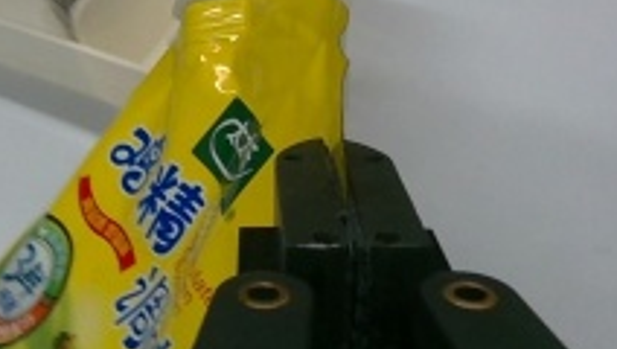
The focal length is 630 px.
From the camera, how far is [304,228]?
85 millimetres

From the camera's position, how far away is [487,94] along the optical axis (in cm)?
30.6

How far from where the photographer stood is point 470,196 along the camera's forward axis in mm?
274

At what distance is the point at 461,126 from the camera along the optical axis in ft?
0.967

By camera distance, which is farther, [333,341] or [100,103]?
[100,103]

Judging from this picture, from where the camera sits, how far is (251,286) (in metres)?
0.074

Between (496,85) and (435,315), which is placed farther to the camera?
(496,85)

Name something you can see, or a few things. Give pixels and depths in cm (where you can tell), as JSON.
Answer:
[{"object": "yellow film", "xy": [138, 225]}, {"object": "divided tray", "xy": [94, 50], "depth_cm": 25.6}]

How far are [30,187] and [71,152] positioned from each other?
0.080 feet

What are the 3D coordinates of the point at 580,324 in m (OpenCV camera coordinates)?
(0.100, 0.055, 0.242)

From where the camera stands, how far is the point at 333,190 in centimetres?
9.5

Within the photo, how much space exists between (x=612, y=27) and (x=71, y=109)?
277mm

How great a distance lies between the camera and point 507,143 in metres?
0.289

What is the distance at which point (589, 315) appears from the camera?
24.3 cm

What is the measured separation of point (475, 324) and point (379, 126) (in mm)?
231

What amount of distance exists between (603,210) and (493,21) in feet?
0.388

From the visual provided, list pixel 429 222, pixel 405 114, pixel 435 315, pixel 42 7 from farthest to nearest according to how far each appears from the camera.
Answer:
pixel 42 7 → pixel 405 114 → pixel 429 222 → pixel 435 315

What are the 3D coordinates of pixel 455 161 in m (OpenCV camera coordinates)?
(0.065, -0.006, 0.284)
